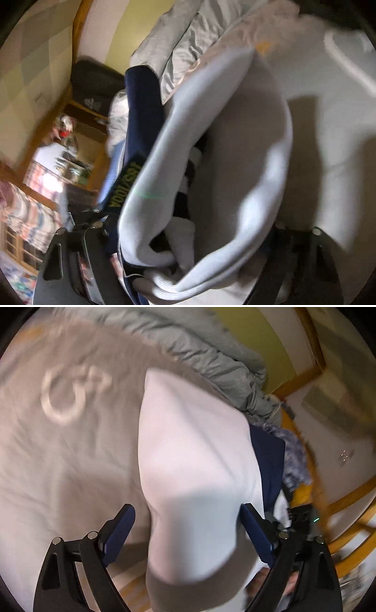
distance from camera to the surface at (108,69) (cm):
85.9
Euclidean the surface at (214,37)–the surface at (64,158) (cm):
231.3
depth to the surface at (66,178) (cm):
158.2
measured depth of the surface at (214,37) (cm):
34.3
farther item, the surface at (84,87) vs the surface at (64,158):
surface at (64,158)
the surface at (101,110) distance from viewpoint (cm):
115.9
